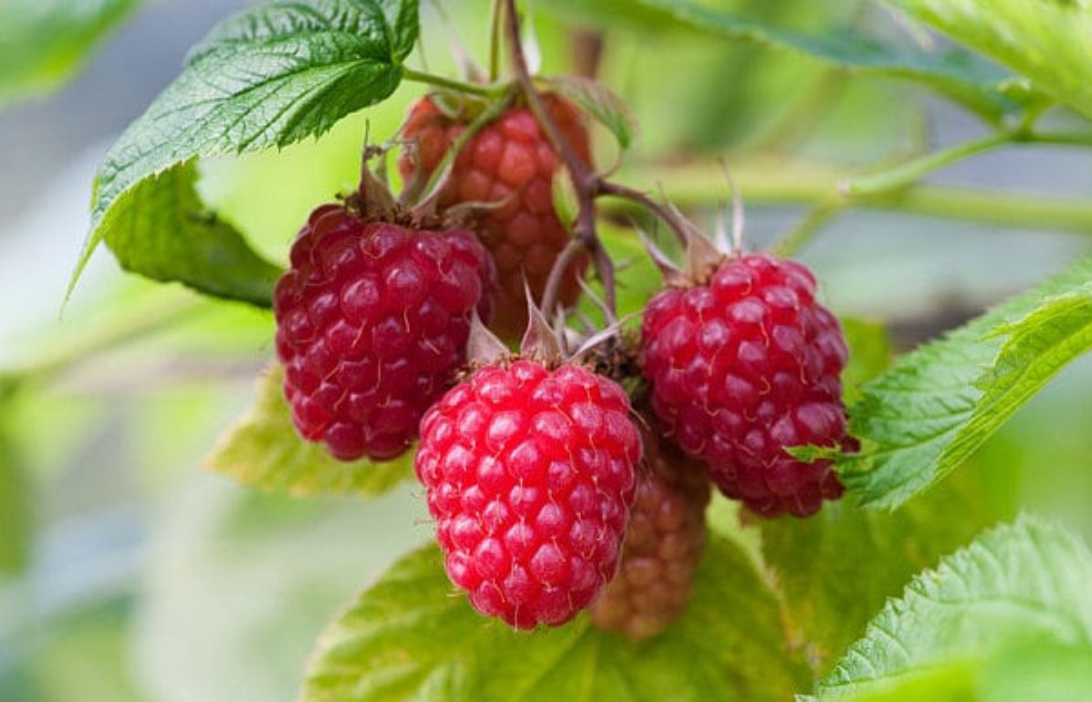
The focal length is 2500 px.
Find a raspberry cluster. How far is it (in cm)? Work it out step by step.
Location: (541, 408)
Edges: (295, 244), (814, 511)
Span in pixels = √((814 - 295)² + (511 - 244)²) = 584 px
Real span ≈ 5.1 cm
Distance from the camera = focal length · real span / span in pixels = 2500 · 5.1 / 584 = 21.8 cm
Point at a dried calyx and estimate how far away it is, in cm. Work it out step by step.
Location: (548, 344)
Edges: (466, 342), (630, 344)
Span in pixels = √((630 - 466)² + (344 - 342)²) = 164 px
Real span ≈ 1.4 cm
Distance from the camera = focal length · real span / span in pixels = 2500 · 1.4 / 164 = 21.3 cm
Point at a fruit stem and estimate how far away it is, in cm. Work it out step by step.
Location: (457, 148)
Edges: (417, 206), (510, 91)
Span in pixels = √((510 - 417)² + (206 - 91)²) = 148 px
Real span ≈ 1.4 cm
Distance from the camera = focal length · real span / span in pixels = 2500 · 1.4 / 148 = 23.6 cm
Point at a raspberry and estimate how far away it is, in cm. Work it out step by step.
Location: (530, 486)
Edges: (528, 628), (532, 361)
Span in pixels = √((532 - 528)² + (628 - 361)²) = 267 px
Real span ≈ 2.2 cm
Distance from the camera = focal length · real span / span in pixels = 2500 · 2.2 / 267 = 20.6 cm
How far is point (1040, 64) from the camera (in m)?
0.226
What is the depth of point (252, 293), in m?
0.238
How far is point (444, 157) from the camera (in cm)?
23.2
